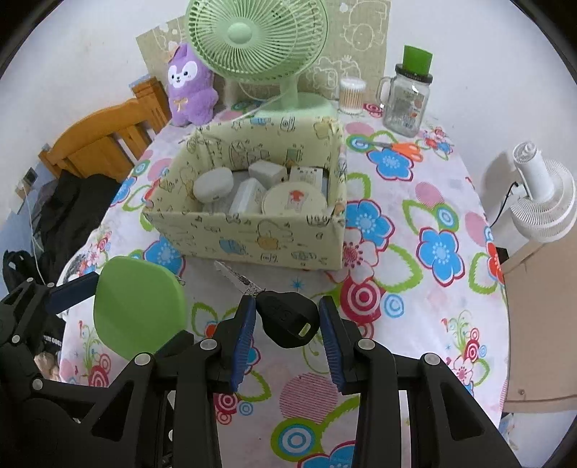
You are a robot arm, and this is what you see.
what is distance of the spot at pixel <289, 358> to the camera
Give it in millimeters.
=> It's about 204 millimeters away.
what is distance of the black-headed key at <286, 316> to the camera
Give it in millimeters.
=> It's about 114 millimeters away.
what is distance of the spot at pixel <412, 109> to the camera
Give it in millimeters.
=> It's about 295 millimeters away.
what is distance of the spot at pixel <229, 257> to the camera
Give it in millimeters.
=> It's about 239 millimeters away.
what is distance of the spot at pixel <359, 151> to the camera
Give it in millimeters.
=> It's about 336 millimeters away.
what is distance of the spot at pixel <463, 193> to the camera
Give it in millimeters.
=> It's about 281 millimeters away.
